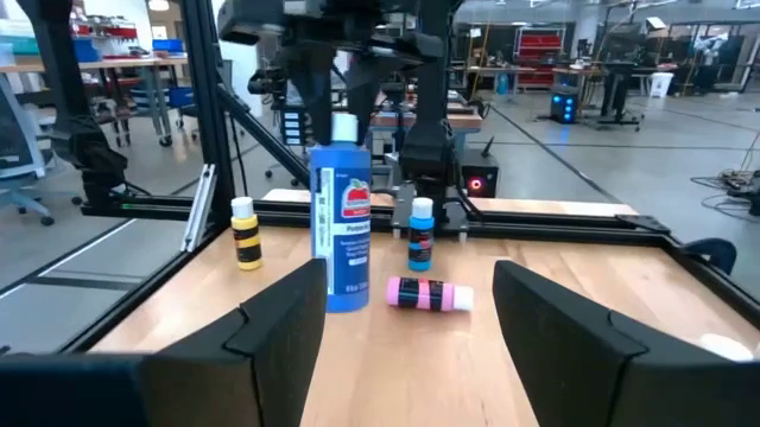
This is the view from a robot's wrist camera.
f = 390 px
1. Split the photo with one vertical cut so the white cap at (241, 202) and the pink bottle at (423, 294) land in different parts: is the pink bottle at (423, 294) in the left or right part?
right
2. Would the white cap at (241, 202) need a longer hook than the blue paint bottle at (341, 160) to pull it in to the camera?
yes
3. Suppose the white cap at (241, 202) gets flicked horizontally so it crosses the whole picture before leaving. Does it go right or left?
right
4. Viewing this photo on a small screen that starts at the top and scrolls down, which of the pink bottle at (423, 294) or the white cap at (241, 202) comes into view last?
the pink bottle
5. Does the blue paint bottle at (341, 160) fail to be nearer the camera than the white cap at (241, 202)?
no
